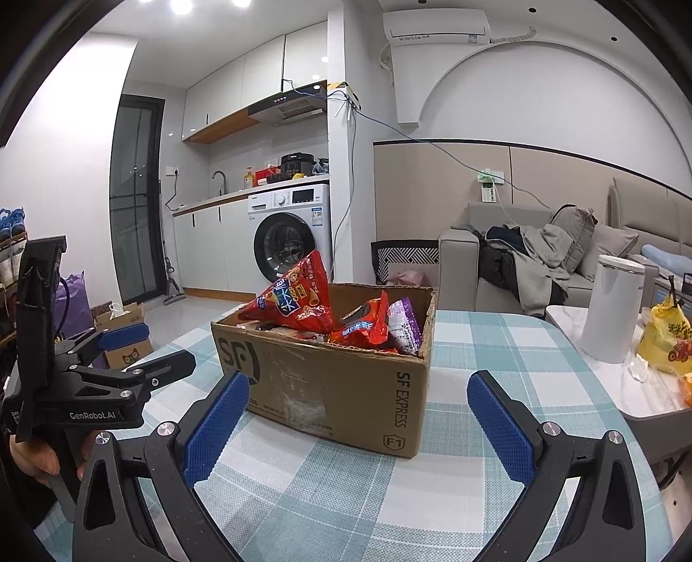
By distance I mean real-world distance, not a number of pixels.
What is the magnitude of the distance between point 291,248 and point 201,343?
1572 millimetres

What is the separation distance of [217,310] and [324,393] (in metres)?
2.227

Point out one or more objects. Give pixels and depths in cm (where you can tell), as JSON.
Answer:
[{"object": "red cookie pack", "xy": [363, 324], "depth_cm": 22.9}, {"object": "yellow bag", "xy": [666, 342]}, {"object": "white bin", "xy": [612, 307]}, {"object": "purple packet", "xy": [405, 324], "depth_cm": 25.4}, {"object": "teal checked tablecloth", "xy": [498, 342], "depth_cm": 38.6}, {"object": "brown SF Express cardboard box", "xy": [346, 389], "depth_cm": 19.1}]

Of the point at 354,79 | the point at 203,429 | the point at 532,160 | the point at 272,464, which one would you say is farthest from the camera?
the point at 532,160

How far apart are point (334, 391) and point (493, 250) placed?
1377 millimetres

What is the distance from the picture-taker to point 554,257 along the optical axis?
3.858 feet

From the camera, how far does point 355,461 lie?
19.8 cm

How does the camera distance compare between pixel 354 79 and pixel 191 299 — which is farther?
pixel 191 299

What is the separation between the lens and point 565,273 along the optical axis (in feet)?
3.696

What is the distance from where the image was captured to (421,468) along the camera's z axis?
185 mm

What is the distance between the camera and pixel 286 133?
217.7 centimetres

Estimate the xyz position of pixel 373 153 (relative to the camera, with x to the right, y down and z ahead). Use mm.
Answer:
(140, -1307, 2135)

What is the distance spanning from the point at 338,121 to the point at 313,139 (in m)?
0.763

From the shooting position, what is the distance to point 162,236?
2180 millimetres

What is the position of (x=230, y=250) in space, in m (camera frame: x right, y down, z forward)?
(-1.105, -0.413, 2.096)

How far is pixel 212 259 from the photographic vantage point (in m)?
2.210

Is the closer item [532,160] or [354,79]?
[354,79]

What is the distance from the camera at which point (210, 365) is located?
358 millimetres
